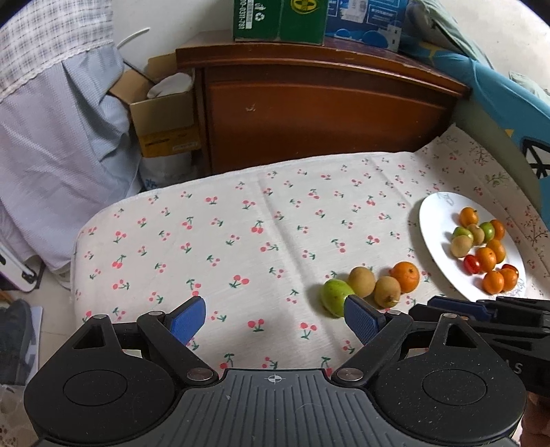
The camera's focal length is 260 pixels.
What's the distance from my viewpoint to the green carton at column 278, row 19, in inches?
8.9

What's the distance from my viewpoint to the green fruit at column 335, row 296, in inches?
8.2

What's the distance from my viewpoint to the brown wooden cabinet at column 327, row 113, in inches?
13.9

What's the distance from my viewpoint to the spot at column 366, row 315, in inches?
4.3

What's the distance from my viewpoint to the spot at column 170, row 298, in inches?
8.5

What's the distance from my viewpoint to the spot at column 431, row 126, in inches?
15.4

